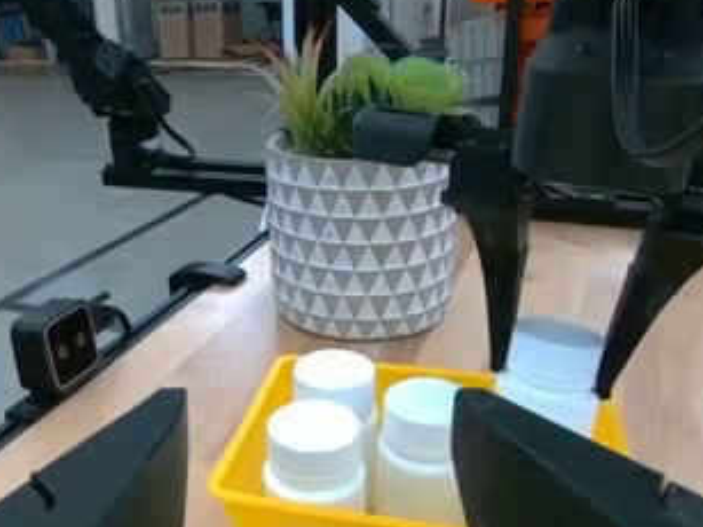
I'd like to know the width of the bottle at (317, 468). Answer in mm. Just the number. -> 34
